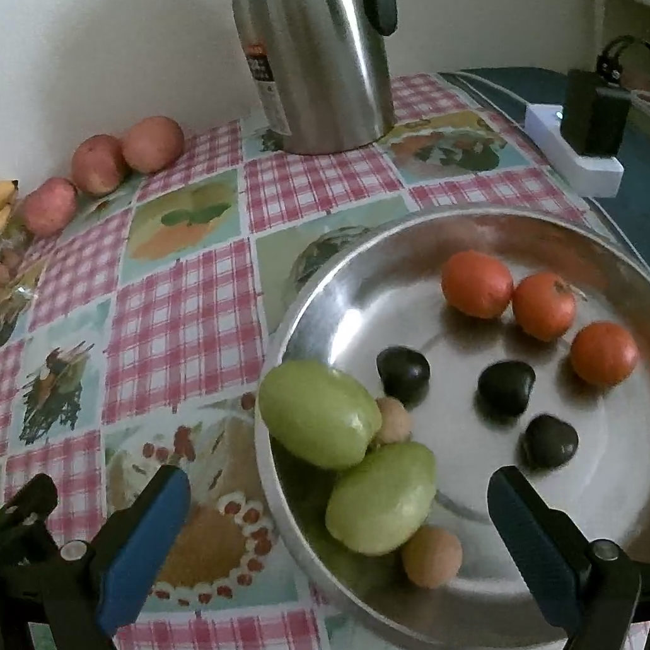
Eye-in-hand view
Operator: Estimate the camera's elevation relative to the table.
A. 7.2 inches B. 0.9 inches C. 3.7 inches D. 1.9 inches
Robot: A
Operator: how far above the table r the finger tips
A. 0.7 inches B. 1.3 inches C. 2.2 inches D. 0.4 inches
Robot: C
